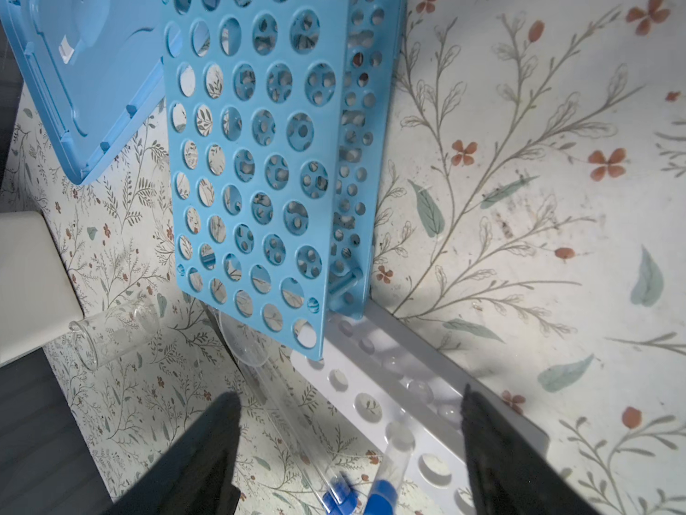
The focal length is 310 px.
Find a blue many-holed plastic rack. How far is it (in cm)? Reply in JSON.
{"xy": [282, 33], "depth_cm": 14.1}
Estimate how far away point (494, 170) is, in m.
0.163
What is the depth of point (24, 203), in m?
0.534
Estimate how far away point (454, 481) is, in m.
0.158
